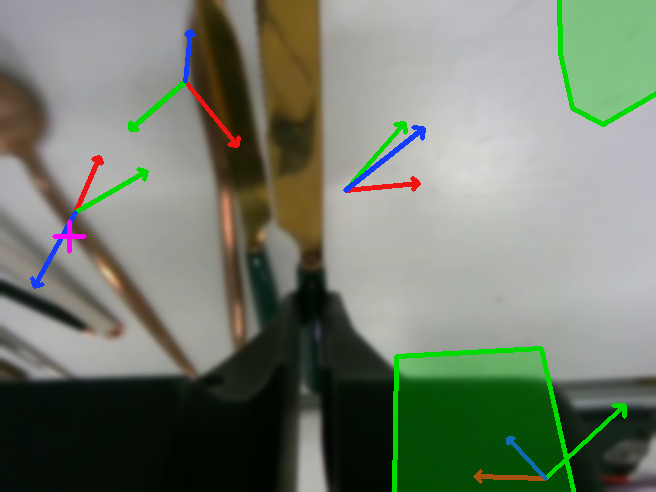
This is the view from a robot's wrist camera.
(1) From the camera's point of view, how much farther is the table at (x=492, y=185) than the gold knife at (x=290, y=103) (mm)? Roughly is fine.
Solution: 67 millimeters.
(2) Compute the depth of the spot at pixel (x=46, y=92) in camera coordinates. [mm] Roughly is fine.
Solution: 166 millimeters.
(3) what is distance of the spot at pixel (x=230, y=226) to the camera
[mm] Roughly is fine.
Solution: 200 millimeters.
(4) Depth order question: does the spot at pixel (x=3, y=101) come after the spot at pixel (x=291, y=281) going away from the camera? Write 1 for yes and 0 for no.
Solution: 0
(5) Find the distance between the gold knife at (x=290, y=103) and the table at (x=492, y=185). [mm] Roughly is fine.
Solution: 111 millimeters.
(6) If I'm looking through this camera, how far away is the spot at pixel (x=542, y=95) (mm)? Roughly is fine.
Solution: 166 millimeters.
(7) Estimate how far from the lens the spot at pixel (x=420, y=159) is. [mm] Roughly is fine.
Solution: 181 millimeters.
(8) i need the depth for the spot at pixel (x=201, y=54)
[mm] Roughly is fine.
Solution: 158 millimeters.
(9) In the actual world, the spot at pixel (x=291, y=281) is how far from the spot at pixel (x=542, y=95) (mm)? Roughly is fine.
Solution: 146 millimeters.
